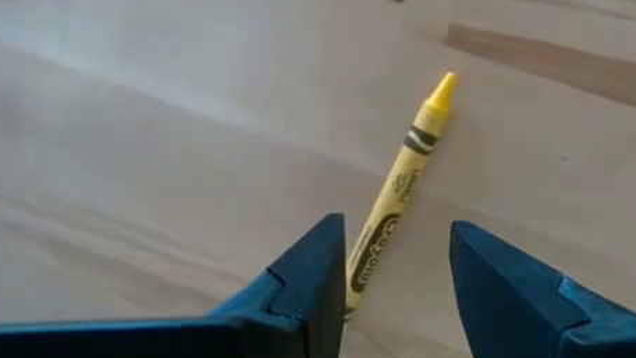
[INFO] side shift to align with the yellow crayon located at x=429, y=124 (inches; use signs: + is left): -0.3
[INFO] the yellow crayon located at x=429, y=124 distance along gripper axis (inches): 1.3
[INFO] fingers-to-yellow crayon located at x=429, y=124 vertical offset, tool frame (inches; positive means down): -0.7
